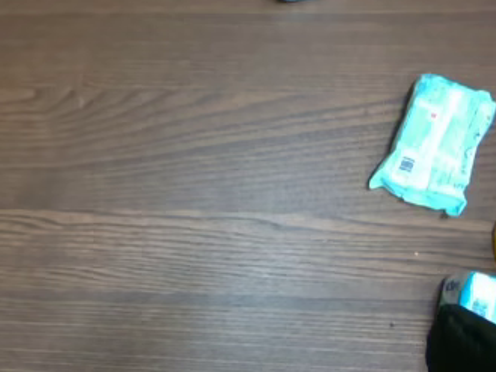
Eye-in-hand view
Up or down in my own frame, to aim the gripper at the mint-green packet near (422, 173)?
down
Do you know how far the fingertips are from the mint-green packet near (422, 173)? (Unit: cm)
39.2
